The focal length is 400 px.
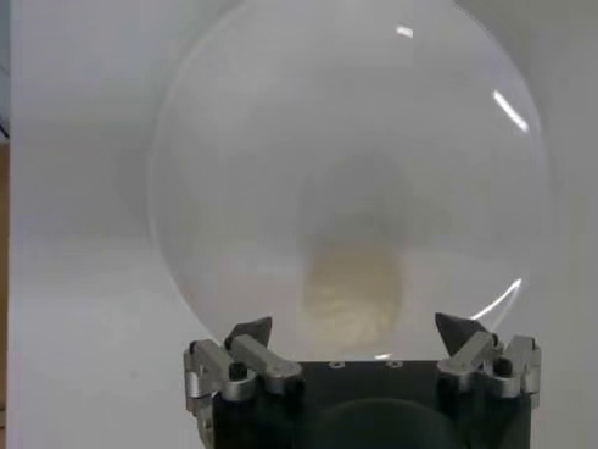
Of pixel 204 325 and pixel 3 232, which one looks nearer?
pixel 204 325

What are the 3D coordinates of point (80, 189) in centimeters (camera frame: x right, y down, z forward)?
(-15.2, -2.4, 29.6)

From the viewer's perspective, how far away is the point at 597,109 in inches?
13.63

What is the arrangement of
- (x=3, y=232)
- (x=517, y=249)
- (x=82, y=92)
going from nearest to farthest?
(x=82, y=92), (x=517, y=249), (x=3, y=232)

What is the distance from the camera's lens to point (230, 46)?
28.5 cm

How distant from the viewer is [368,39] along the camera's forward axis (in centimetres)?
30.4

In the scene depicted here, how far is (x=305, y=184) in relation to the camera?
0.31 metres

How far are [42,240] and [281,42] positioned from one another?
0.22 metres

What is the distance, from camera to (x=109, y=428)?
306 millimetres

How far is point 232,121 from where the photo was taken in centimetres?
29.8

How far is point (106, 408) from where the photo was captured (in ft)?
1.00

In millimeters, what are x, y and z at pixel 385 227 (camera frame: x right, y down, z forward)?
(71, 2, 323)

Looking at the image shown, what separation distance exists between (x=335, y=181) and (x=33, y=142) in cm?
21.1

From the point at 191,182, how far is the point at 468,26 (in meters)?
0.24

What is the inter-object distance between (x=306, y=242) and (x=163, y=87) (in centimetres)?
15.2

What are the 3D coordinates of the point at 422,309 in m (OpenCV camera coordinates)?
(0.104, 0.072, 0.331)

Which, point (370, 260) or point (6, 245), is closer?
point (370, 260)

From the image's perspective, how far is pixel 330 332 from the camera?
1.055 ft

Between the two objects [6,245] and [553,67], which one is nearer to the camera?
[553,67]

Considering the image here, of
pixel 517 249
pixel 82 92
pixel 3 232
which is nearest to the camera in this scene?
pixel 82 92

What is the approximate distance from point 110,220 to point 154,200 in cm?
3.7

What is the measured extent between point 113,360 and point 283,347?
123 mm

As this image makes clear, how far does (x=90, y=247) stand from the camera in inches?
11.75
